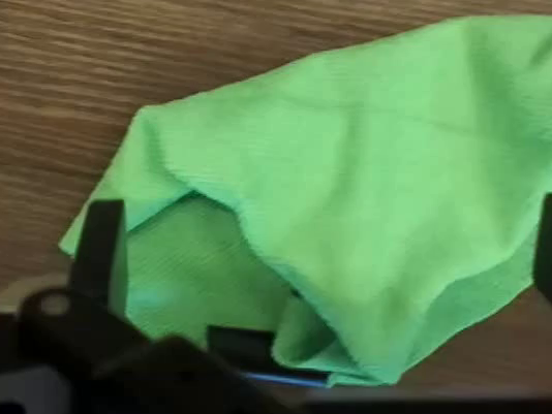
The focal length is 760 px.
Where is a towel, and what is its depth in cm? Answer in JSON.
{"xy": [373, 151], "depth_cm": 28.8}
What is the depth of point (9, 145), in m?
0.302
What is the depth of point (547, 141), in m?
0.276
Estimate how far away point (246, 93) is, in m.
0.287
